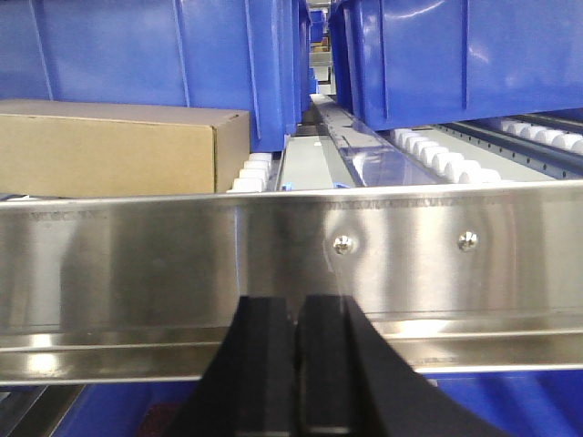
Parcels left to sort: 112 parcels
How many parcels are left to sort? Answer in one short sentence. There are 112 parcels left to sort.
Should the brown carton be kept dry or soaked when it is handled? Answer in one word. Dry
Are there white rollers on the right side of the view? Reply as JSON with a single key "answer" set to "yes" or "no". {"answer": "yes"}
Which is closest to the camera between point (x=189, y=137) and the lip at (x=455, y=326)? I'd say the lip at (x=455, y=326).
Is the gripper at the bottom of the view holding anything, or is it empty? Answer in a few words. It is empty
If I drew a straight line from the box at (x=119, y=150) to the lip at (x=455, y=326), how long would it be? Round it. I get 23 centimeters.
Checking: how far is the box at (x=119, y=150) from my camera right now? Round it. Around 30 centimeters.
